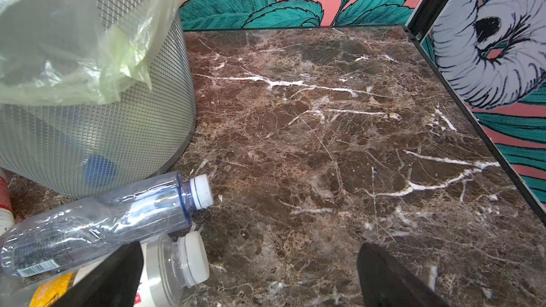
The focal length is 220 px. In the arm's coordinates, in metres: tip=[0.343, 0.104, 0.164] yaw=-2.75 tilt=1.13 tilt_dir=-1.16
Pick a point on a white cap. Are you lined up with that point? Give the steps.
White cap: at (199, 183)
Where the gripper would land if lowered vertically: (251, 288)
Error right in the picture ≈ -0.051 m
Error up in the picture ≈ 0.081 m
Picture right, in the arm's axes = (cos(yaw), sin(yaw)) = (cos(-2.75), sin(-2.75)) = (-0.924, -0.382)
Picture up, in the arm's axes = (-sin(yaw), cos(yaw)) = (0.382, -0.924)
Move = error right · picture right + error up · picture up = -0.051 · (-0.924, -0.382) + 0.081 · (0.382, -0.924) = (0.078, -0.055) m
New position = tip + move = (0.343, 0.104) + (0.078, -0.055) = (0.421, 0.049) m
Length of the move = √(0.078² + (-0.055)²) = 0.095 m
Lined up (within 0.02 m)? 0.095 ≥ 0.02, so no
